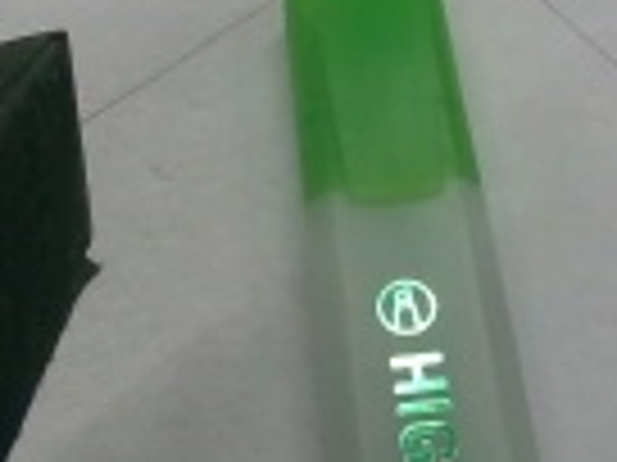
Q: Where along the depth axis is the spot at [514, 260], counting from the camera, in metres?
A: around 0.140 m
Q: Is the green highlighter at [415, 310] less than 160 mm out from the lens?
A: yes
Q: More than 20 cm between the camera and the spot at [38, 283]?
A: no
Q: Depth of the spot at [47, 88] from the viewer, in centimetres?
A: around 9.9 cm
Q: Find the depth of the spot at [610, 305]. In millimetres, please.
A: around 137 mm
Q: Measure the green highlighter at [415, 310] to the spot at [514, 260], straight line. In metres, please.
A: around 0.024 m
